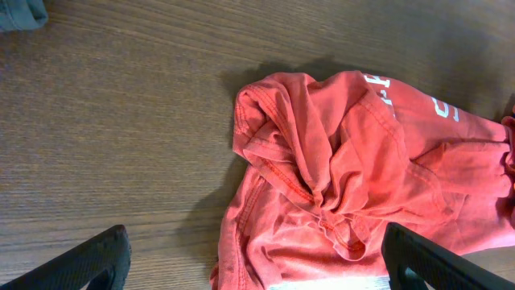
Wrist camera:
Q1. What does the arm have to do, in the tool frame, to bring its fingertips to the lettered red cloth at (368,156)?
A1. Right 101 millimetres, down 41 millimetres, forward 137 millimetres.

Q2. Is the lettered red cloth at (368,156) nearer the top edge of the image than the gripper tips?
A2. Yep.

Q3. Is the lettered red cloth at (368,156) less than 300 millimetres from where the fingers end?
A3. Yep.

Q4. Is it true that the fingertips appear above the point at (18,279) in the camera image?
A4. Yep.

